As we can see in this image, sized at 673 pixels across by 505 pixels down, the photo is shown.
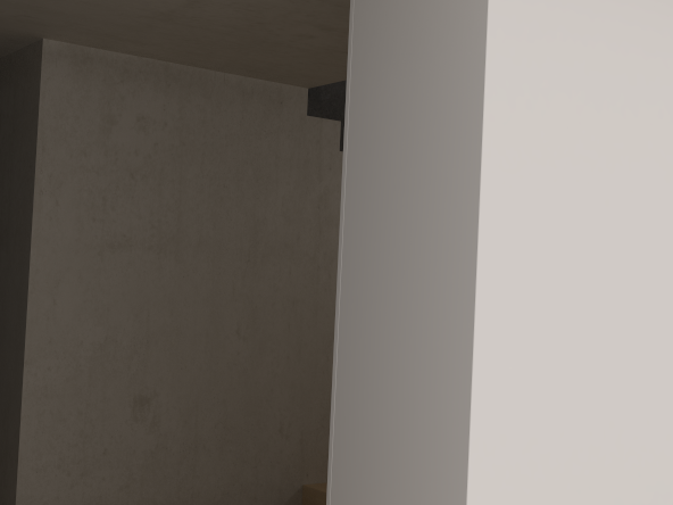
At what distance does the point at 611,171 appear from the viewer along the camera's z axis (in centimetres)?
292

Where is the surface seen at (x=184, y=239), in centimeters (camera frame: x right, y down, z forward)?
(-82, -7, 544)

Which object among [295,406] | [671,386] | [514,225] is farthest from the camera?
[295,406]

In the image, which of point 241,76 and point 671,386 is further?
point 241,76

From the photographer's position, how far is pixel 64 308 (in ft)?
16.5

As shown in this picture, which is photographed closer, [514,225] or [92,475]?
[514,225]

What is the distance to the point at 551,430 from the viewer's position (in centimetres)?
277

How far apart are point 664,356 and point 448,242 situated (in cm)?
87

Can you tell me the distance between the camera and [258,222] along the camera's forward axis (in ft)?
18.7

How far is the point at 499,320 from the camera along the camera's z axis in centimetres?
265

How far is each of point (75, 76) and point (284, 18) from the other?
129 centimetres

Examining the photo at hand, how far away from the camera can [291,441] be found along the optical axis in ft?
19.2

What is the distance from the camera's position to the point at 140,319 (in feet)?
17.3

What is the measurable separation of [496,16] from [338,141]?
3441 millimetres

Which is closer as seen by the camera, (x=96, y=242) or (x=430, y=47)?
(x=430, y=47)

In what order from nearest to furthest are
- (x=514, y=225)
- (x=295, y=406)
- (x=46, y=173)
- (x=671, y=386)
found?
(x=514, y=225), (x=671, y=386), (x=46, y=173), (x=295, y=406)

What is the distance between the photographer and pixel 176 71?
17.7ft

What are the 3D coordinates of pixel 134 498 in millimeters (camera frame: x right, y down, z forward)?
(-1054, 1285, 5267)

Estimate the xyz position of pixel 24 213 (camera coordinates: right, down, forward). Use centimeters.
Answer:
(-156, -20, 503)

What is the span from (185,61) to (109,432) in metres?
1.98

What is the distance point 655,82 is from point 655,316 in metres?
0.71

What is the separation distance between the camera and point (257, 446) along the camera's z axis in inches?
225

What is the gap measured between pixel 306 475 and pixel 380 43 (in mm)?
3530
